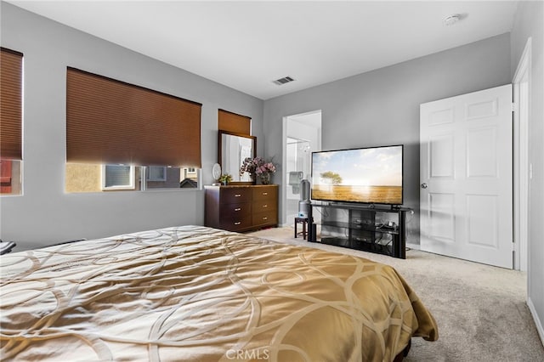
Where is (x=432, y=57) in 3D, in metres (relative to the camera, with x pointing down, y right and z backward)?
(-1.75, 2.27, -3.66)

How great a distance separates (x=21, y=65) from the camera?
8.87 ft

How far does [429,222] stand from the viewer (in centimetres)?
354

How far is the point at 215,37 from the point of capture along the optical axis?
10.7ft

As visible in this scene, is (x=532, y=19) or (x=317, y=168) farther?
(x=317, y=168)

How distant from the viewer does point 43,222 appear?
2.81 m

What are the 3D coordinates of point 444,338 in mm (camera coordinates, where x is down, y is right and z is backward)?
(983, 1073, -1609)

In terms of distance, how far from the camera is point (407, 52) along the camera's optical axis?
3625 millimetres

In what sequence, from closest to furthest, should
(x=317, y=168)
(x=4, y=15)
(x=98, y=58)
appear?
(x=4, y=15), (x=98, y=58), (x=317, y=168)

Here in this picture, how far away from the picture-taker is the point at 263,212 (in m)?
5.11

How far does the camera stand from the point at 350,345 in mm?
794

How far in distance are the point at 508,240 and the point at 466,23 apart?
2.52m

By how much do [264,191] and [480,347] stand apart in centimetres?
391

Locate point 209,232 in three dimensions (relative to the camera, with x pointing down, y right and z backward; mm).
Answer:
(395, -480, -1982)

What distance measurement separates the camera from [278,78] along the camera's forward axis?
4.55 metres

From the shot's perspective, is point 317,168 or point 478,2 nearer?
point 478,2

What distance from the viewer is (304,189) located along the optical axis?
4809mm

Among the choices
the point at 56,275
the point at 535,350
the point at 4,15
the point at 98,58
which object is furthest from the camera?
the point at 98,58

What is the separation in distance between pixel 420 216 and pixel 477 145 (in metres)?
1.15

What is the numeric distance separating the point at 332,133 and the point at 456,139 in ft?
6.24

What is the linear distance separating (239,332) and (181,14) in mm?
3206

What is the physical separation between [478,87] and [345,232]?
2.60 m
